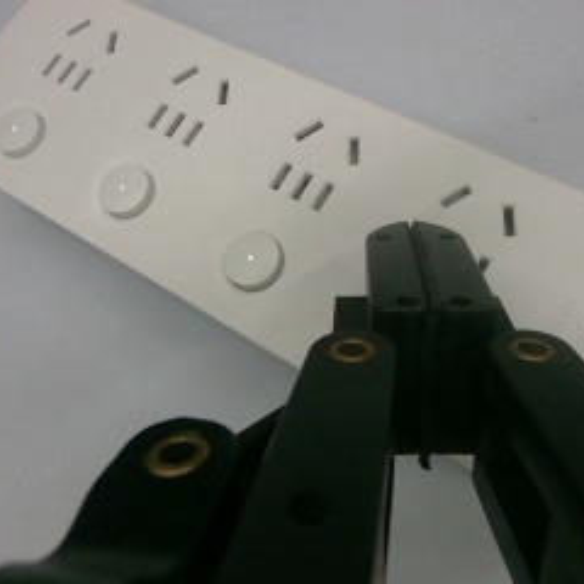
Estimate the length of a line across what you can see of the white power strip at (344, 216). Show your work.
Actual size ≈ 6.7 cm
Opposite edges: (284, 361), (388, 112)
Size in the image = √((388 - 284)² + (361 - 112)²) = 270 px
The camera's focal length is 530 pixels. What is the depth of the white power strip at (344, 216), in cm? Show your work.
Depth = focal length × actual size / size in the image = 530 × 6.7 / 270 = 13.2 cm
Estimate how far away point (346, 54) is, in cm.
17.8
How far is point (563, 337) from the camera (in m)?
0.110
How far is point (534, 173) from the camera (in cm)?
12.2
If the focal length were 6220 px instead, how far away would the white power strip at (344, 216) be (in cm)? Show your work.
Depth = focal length × actual size / size in the image = 6220 × 6.7 / 270 = 154.3 cm
